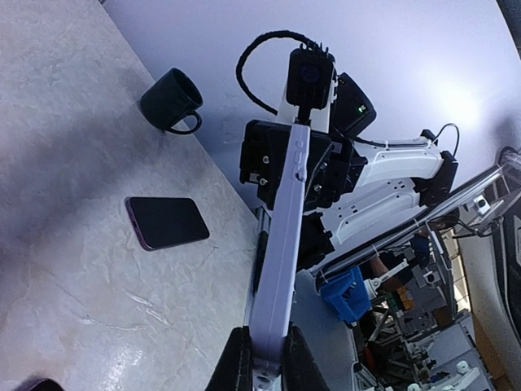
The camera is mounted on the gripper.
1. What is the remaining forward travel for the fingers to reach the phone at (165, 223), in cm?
25.0 cm.
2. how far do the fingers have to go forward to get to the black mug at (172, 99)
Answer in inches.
About 16.5 in.
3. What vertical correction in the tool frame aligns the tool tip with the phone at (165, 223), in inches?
Move 4.2 in down.
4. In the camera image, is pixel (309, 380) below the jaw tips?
Yes.
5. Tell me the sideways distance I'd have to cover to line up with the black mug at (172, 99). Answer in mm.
149 mm left.
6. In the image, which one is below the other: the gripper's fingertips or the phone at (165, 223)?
In the image, the gripper's fingertips are below the phone at (165, 223).
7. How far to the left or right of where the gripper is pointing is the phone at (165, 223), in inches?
Just about 5.0 in left.
